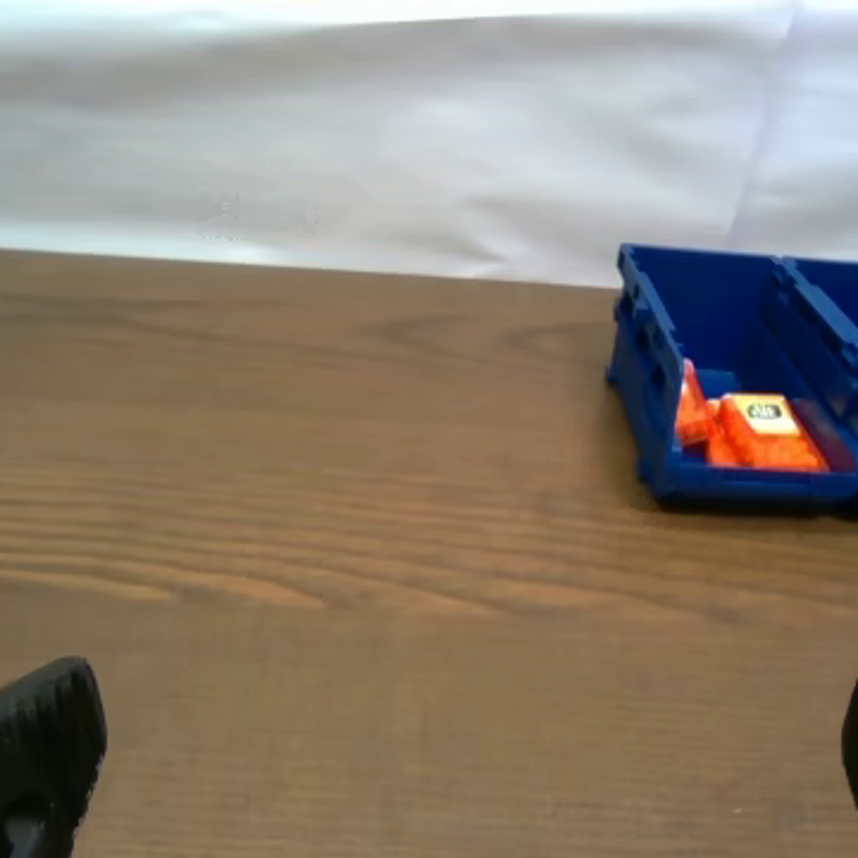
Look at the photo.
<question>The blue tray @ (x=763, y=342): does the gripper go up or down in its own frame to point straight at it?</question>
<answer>Down.</answer>
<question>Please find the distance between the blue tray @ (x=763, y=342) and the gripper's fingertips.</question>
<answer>About 418 mm.</answer>
